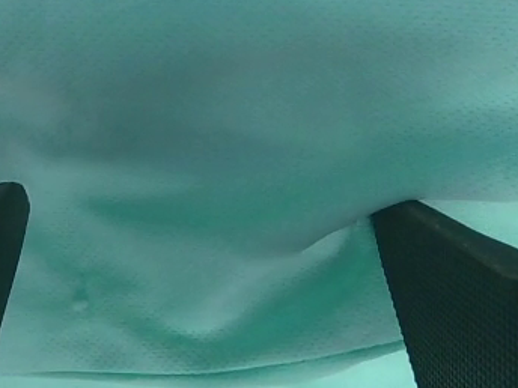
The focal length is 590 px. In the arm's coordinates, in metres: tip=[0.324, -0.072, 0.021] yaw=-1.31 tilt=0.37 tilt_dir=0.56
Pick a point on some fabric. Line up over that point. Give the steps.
Fabric: at (204, 131)
Spot straight below the gripper: (195, 200)
Error right in the picture ≈ 0.003 m
Error up in the picture ≈ 0.023 m
Picture right, in the arm's axes = (cos(yaw), sin(yaw)) = (cos(-1.31), sin(-1.31)) = (0.258, -0.966)
Picture up, in the arm's axes = (-sin(yaw), cos(yaw)) = (0.966, 0.258)
Move = error right · picture right + error up · picture up = 0.003 · (0.258, -0.966) + 0.023 · (0.966, 0.258) = (0.023, 0.003) m
Goal = tip + move = (0.324, -0.072) + (0.023, 0.003) = (0.347, -0.069) m
Distance to move = √(0.023² + 0.003²) = 0.023 m
Lined up before the move (within 0.02 m)? 0.023 ≥ 0.02, so no
